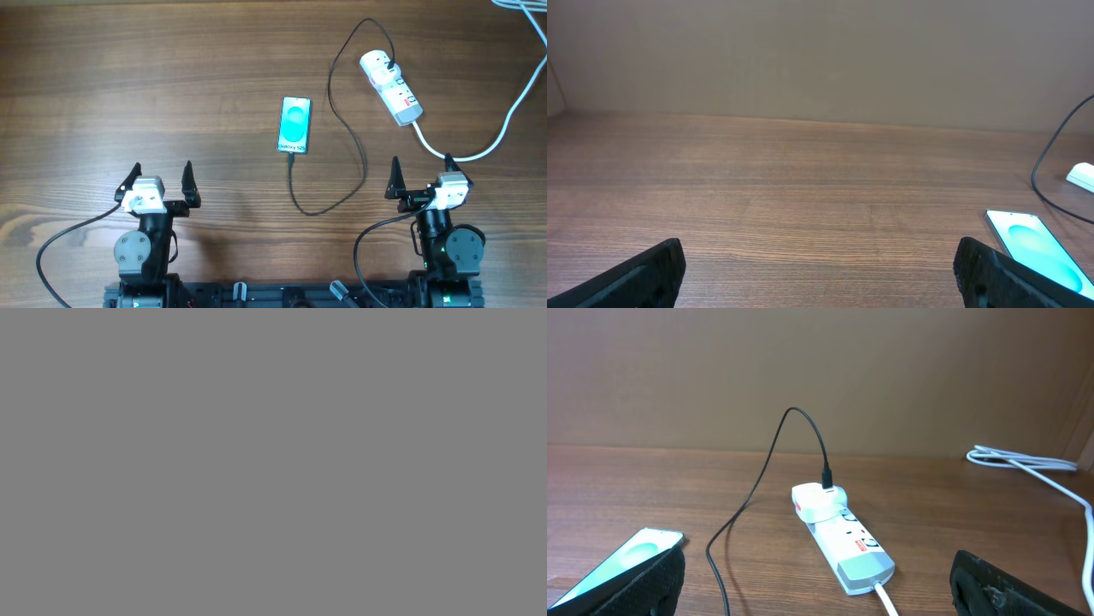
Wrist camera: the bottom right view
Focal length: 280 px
A gripper closing on the socket seen at 842,535 needs an opening of about 6.6 cm.
The estimated depth of the socket seen at 842,535 from the camera is 35.4 cm.
